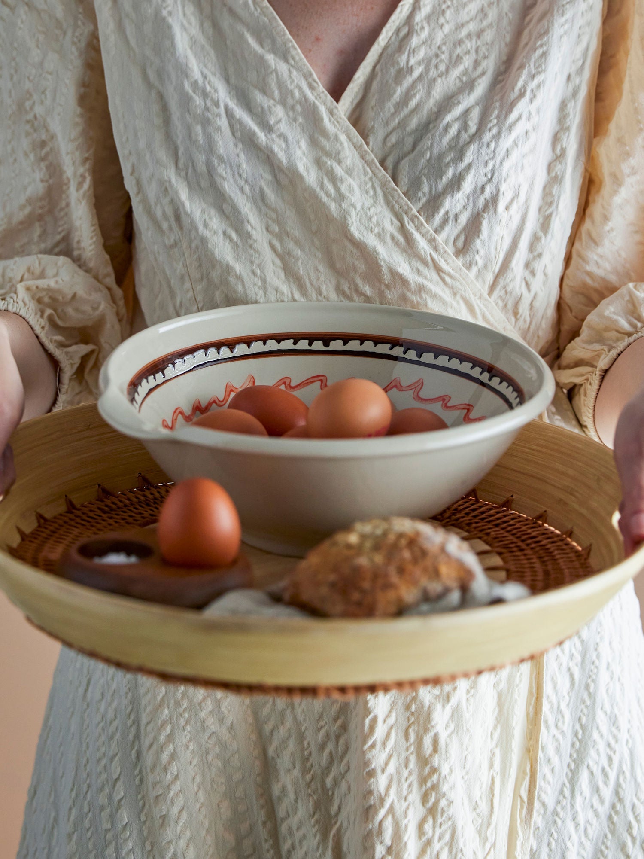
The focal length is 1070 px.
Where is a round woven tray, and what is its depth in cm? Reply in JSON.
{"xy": [469, 517], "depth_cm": 69.7}
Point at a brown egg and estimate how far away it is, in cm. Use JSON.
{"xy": [198, 525], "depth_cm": 55.3}
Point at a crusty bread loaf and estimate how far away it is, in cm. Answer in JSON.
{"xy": [380, 569], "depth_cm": 52.4}
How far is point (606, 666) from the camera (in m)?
0.82
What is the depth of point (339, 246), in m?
0.84
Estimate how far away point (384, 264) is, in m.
0.84
